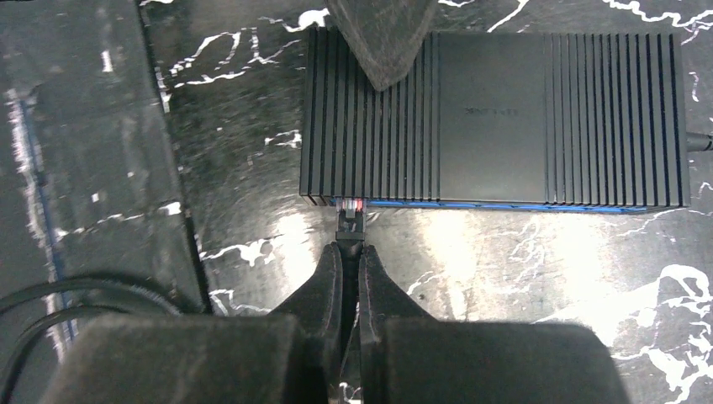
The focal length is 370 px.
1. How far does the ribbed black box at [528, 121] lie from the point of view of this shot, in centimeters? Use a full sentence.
The camera sees the ribbed black box at [528, 121] at a depth of 13.3 centimeters.
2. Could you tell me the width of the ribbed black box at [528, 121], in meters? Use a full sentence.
The real width of the ribbed black box at [528, 121] is roughly 0.066 meters.
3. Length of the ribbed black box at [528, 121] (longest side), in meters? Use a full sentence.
In the real world, the longest dimension of the ribbed black box at [528, 121] is about 0.139 meters.
